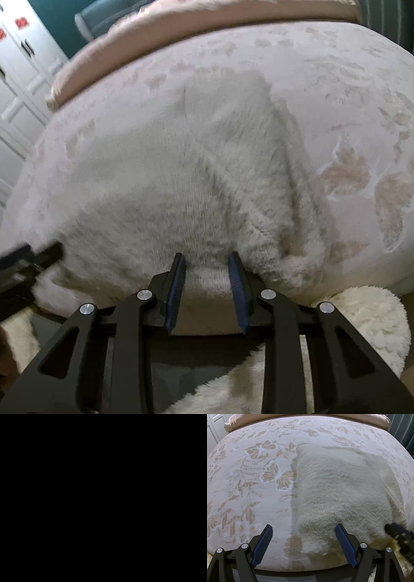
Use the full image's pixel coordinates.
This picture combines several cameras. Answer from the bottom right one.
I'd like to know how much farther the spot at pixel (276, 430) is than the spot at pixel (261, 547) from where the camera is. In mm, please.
It's 307 mm deeper.
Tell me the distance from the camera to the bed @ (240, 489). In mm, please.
It's about 207 mm away.
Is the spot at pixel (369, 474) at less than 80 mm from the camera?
No.
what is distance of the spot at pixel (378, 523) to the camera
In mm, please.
I'd estimate 135 mm.
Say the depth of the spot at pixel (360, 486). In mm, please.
152 mm.
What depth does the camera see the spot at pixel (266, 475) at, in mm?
Approximately 232 mm.
